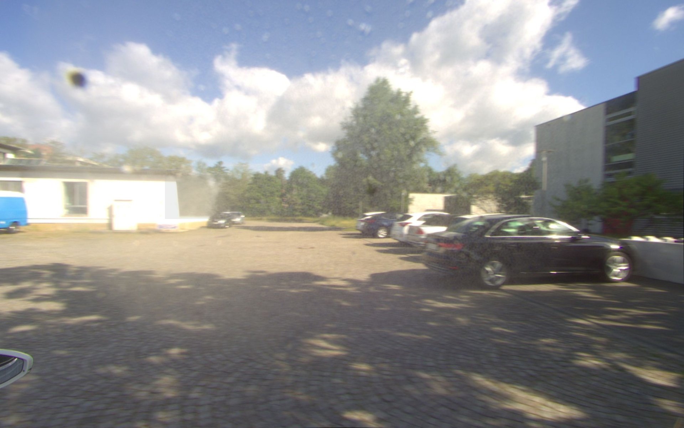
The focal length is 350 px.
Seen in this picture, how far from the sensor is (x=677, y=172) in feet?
56.6

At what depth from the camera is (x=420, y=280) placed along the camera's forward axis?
26.3 ft

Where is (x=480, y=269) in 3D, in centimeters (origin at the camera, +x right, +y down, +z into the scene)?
(272, 93, 689)

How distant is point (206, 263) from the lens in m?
11.3

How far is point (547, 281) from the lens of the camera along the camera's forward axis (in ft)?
25.4

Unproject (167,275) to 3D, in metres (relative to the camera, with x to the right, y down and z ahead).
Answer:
(-4.70, 1.42, 9.38)

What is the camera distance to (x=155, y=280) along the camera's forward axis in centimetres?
870

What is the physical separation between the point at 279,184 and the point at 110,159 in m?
32.9

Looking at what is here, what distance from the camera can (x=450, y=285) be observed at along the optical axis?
7.50 m

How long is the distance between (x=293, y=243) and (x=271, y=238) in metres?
3.29

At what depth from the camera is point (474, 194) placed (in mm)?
21714

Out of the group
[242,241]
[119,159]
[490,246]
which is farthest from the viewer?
[119,159]

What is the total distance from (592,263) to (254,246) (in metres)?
12.8

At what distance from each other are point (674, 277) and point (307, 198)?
230 feet

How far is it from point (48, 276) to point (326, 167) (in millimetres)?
70817

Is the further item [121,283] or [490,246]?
[121,283]

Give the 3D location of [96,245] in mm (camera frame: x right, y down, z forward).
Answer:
(-11064, 1060, 15747)

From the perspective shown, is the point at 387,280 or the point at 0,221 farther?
the point at 0,221

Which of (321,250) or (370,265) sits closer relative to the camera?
(370,265)

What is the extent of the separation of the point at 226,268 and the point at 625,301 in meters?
9.28

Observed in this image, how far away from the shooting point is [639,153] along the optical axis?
19.2 m

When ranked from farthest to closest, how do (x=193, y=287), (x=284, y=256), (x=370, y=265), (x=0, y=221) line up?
1. (x=0, y=221)
2. (x=284, y=256)
3. (x=370, y=265)
4. (x=193, y=287)

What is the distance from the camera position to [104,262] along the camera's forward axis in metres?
11.1
